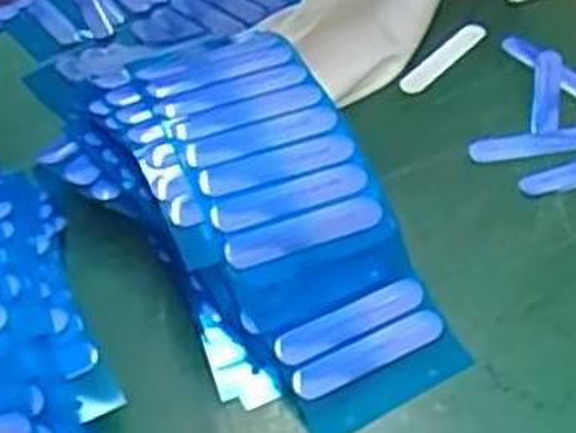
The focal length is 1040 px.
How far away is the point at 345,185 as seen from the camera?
329 mm

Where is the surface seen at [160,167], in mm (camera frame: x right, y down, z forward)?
(-40, -15, 330)

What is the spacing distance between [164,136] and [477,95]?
133 millimetres

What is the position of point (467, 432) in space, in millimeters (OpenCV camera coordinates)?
(53, 63, 302)

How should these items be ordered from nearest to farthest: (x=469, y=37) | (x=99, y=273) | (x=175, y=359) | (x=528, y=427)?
(x=528, y=427)
(x=175, y=359)
(x=99, y=273)
(x=469, y=37)

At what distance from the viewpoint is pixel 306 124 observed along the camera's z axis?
1.112 ft

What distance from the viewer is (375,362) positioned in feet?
1.048

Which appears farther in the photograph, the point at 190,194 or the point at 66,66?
the point at 66,66

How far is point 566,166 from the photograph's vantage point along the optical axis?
1.225 ft

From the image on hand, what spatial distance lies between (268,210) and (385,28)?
13.3 cm

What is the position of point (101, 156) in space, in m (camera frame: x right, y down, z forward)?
(-0.063, -0.020, 0.357)

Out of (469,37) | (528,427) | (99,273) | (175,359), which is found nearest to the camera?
(528,427)

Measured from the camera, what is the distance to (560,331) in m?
0.324

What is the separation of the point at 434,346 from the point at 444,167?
8.5 cm

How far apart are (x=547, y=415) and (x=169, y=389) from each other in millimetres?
116

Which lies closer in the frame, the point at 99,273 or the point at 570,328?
the point at 570,328

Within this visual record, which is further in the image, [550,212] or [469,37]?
[469,37]

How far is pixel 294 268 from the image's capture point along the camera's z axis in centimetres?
32.1

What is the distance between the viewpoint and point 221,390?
319mm

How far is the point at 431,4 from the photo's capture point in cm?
43.5

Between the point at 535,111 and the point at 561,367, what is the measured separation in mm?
119

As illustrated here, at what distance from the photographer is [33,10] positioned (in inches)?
19.15

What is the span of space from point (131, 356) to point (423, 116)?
150mm
